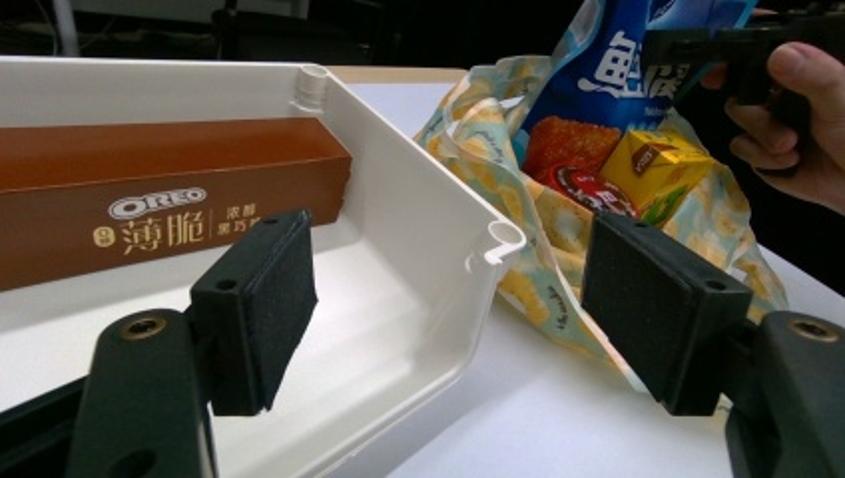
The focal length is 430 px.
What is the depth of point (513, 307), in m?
0.284
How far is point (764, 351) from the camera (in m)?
0.063
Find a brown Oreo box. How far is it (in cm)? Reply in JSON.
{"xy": [124, 194], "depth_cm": 19.2}
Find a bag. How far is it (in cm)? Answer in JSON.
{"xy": [465, 136], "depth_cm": 24.9}
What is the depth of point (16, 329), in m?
0.181
